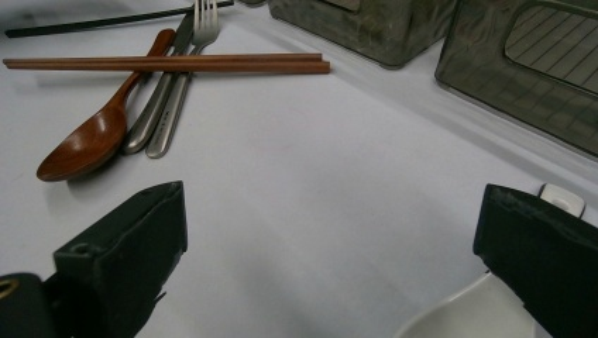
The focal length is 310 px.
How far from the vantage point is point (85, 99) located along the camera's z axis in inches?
9.26

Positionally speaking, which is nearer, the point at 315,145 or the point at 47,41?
the point at 315,145

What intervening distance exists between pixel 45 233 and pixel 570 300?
0.697 feet

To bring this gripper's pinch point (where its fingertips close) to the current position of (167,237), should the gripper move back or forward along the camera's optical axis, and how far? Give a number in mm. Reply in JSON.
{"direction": "back", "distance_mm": 38}

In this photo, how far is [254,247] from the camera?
143mm

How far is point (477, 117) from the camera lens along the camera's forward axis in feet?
0.595

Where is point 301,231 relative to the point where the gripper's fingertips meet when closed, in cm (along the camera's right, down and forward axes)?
(-0.8, 2.3, 3.3)

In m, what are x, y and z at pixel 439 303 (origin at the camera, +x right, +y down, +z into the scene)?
(0.053, 0.051, 0.116)

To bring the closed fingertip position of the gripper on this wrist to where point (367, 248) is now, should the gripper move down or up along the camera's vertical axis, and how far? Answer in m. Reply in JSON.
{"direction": "down", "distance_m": 0.029}

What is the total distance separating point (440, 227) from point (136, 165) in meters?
0.172

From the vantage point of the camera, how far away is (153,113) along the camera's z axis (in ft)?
0.669

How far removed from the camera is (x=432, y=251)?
0.133 meters

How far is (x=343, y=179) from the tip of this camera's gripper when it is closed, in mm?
52

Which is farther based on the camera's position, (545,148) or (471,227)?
(545,148)

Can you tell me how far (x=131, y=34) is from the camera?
0.299 meters

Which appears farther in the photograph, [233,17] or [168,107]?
[233,17]

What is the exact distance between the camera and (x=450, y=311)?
0.111 metres

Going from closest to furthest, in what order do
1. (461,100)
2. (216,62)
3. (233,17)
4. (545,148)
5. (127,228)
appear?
1. (127,228)
2. (545,148)
3. (461,100)
4. (216,62)
5. (233,17)

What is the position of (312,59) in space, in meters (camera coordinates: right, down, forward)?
(0.010, -0.079, 0.222)

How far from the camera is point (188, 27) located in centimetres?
28.3

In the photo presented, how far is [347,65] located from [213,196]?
0.137 meters

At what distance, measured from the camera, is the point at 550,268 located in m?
0.065

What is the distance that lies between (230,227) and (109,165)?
0.312 ft

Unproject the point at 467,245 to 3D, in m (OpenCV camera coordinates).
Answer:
(0.074, 0.034, 0.133)

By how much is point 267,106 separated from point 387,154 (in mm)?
86

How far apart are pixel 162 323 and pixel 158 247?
76mm

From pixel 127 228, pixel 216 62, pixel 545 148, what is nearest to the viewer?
pixel 127 228
